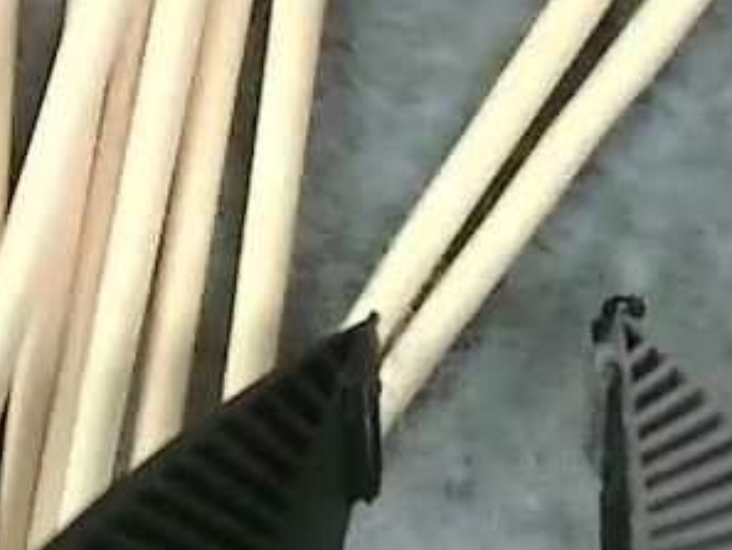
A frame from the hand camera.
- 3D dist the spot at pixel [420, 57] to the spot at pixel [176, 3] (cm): 2.7
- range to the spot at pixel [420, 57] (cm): 12.1
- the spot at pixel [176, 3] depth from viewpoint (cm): 11.8
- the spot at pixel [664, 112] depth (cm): 12.2
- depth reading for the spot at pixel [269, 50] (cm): 12.3
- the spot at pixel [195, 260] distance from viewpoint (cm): 13.4
